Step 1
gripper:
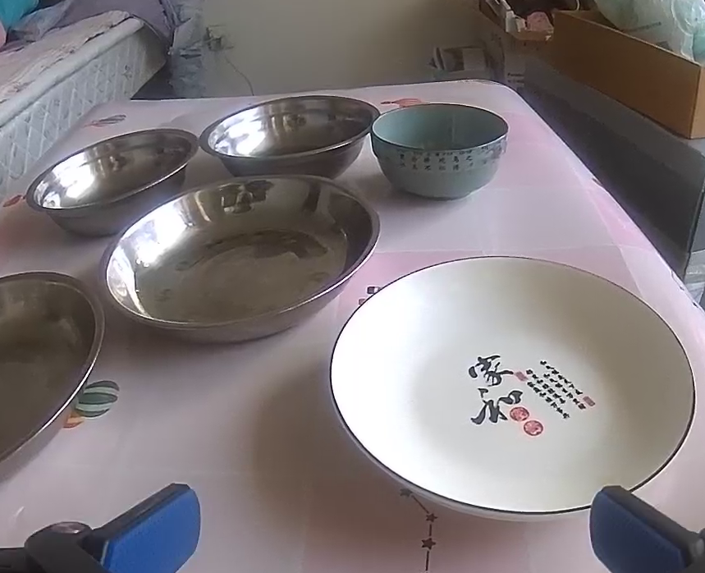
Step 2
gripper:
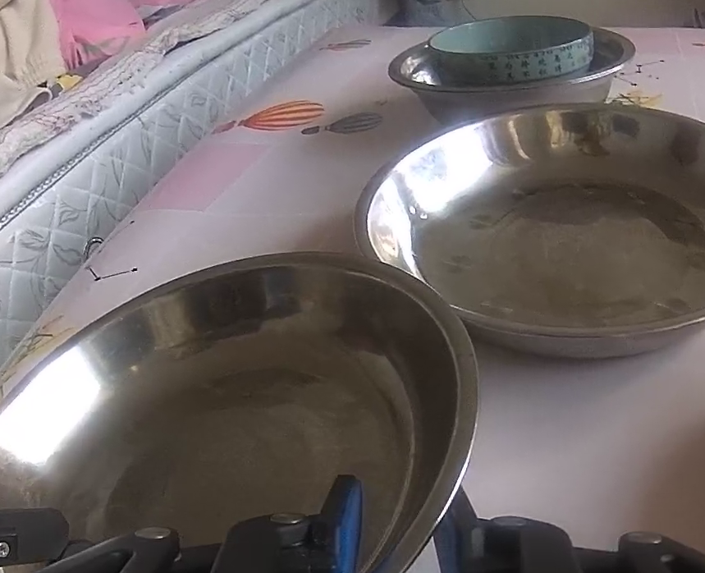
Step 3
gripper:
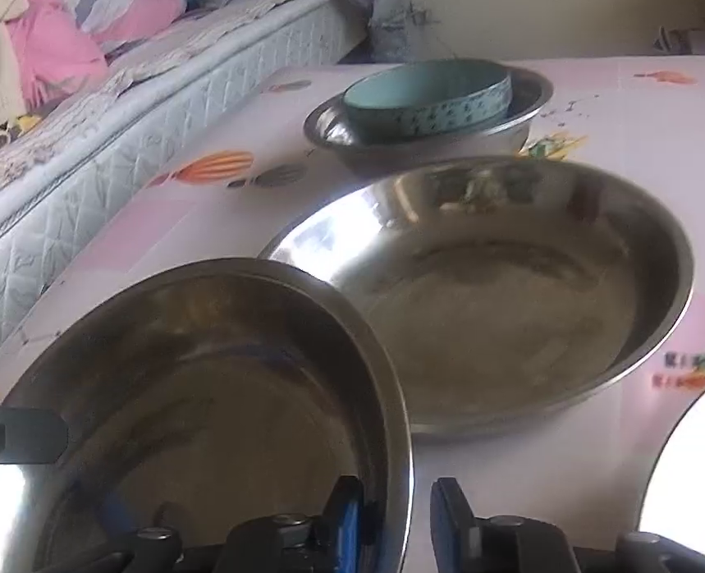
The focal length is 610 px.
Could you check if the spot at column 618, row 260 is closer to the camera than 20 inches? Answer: Yes.
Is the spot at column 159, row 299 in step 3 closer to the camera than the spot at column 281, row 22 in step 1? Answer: Yes.
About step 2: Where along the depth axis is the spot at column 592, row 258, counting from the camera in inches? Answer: 10.3 inches.
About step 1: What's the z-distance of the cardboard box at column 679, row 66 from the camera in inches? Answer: 30.6 inches.
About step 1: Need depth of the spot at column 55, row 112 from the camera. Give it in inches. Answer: 46.3 inches.
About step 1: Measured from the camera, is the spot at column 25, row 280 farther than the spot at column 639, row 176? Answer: No.
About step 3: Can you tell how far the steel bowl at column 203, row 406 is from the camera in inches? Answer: 7.9 inches.
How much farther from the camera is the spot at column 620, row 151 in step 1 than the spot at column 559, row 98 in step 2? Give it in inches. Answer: 24.2 inches.
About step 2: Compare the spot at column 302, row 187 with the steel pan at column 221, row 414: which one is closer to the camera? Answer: The steel pan at column 221, row 414.
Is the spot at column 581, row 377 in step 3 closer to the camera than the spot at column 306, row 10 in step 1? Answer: Yes.
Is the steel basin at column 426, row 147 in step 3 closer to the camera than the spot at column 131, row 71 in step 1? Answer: Yes.
